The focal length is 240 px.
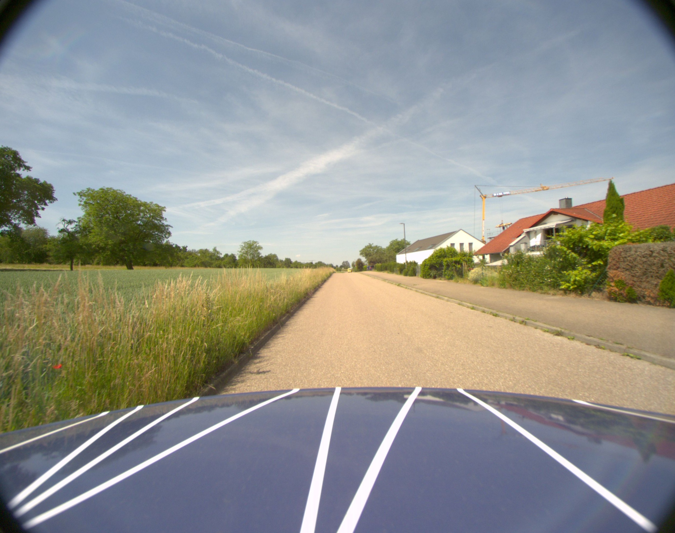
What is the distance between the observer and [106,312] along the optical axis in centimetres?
472

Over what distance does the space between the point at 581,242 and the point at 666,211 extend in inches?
521

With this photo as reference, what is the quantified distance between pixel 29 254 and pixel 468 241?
386 ft

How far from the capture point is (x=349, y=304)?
10.5 metres

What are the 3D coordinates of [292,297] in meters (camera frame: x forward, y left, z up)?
(8.86, 1.74, -1.06)

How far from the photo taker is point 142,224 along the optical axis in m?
50.4

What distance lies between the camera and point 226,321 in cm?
462

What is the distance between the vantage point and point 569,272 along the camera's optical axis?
8.41m

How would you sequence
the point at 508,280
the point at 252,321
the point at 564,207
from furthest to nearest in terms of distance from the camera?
the point at 564,207
the point at 508,280
the point at 252,321

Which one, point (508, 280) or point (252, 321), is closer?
point (252, 321)

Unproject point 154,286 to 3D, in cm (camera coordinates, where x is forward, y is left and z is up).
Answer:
(1084, 843, -79)

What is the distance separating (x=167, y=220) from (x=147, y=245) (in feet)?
20.0

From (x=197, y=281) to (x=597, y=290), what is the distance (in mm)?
17506

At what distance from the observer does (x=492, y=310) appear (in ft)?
25.0

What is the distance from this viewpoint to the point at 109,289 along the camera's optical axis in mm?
8821

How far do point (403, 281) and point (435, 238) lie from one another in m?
24.1

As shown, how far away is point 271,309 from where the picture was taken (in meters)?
6.25

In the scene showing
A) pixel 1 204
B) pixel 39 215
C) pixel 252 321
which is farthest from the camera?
pixel 39 215

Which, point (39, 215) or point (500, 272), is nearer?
point (500, 272)

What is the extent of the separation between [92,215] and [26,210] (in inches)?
284

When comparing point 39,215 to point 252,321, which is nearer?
point 252,321

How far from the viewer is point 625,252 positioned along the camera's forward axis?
267 inches

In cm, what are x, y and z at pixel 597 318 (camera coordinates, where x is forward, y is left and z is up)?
(582, -635, -122)
